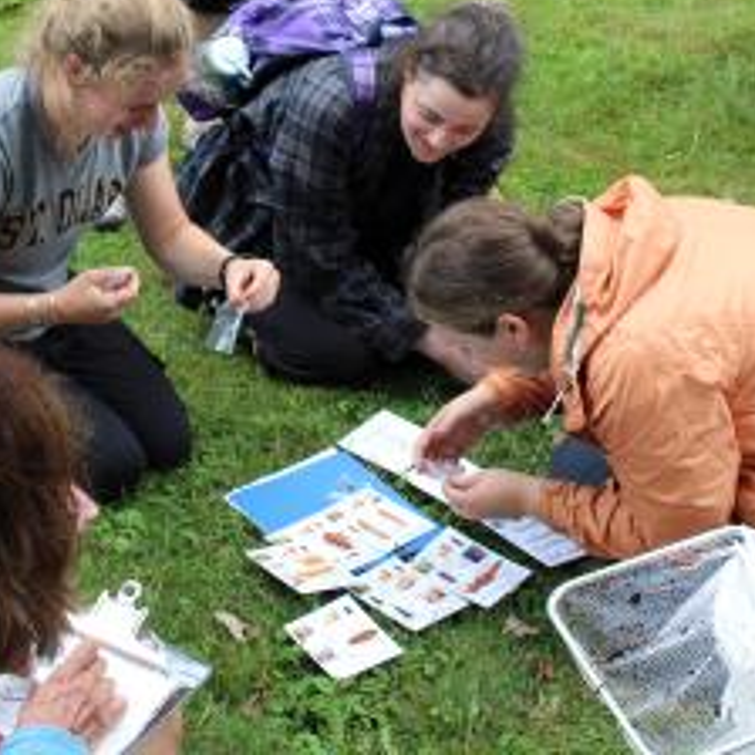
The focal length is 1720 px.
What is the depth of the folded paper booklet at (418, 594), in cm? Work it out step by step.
Edges: (370, 569), (448, 619)
Real size: about 17.4 cm
Size in pixels = sqrt((448 - 370)^2 + (619 - 569)^2) = 93 px
Depth = focal length * real size / size in pixels = 1720 * 17.4 / 93 = 321.8 cm
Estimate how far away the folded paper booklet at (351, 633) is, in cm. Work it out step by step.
Edges: (284, 626), (402, 652)
Real size: about 21.9 cm
Size in pixels = sqrt((402 - 284)^2 + (652 - 626)^2) = 121 px
Depth = focal length * real size / size in pixels = 1720 * 21.9 / 121 = 311.3 cm
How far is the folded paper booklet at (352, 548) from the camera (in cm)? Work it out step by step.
Edges: (273, 578), (412, 507)
Real size: about 30.8 cm
Size in pixels = sqrt((412 - 273)^2 + (578 - 507)^2) = 156 px
Depth = focal length * real size / size in pixels = 1720 * 30.8 / 156 = 339.6 cm
